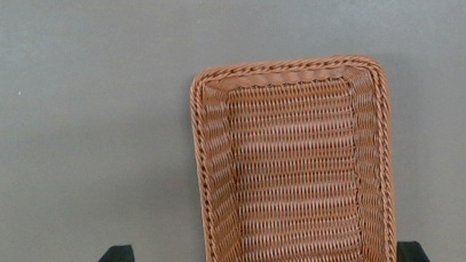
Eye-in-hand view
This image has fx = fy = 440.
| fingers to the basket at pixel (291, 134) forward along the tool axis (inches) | 17.4 |
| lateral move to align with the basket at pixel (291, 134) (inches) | right: 0.3 |
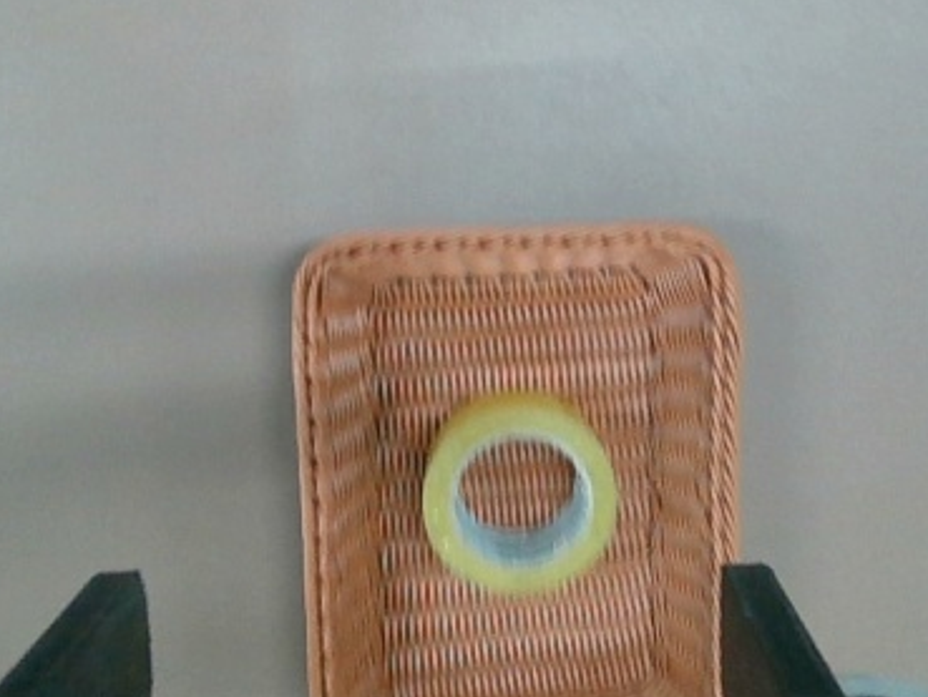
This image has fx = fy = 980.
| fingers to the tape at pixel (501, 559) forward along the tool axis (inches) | 15.4 |
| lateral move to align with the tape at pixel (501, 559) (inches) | right: 0.6 |
